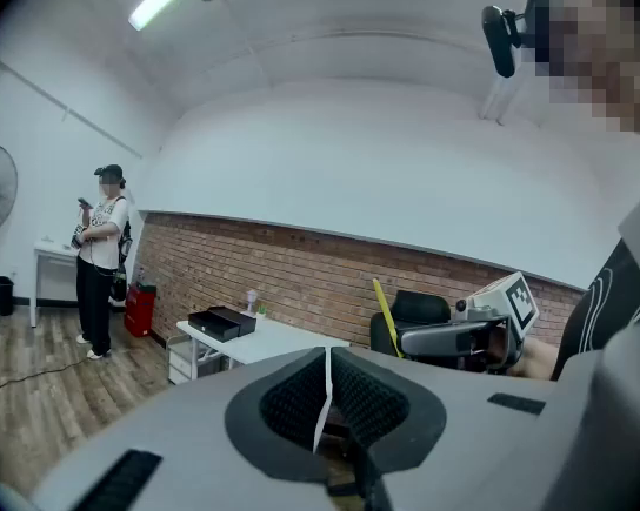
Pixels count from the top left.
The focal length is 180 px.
<question>How much more distant than the spot at (411, 150) is the spot at (245, 106)?</question>
<answer>48.0 cm</answer>
<question>From where this photo was taken, how far away is the spot at (468, 273)?</question>
<answer>96.8 cm</answer>
<question>Tell me the distance from the camera to the spot at (361, 148).</question>
<answer>112.0 cm</answer>
<question>From the camera, how far is the spot at (301, 311)?</question>
<answer>116.5 cm</answer>
<question>How far apart are the spot at (301, 311) and the spot at (180, 199) in real space, point to point?</question>
<answer>162.4 cm</answer>
<question>From this vantage point, how far off is the spot at (461, 120)?</question>
<answer>93.9 cm</answer>
<question>What distance is there between the spot at (411, 150) and the spot at (461, 120)?</question>
<answer>56.6 cm</answer>
<question>I need to know if the spot at (180, 199) is closer than 300 cm to the camera. (yes/no)</question>
<answer>yes</answer>
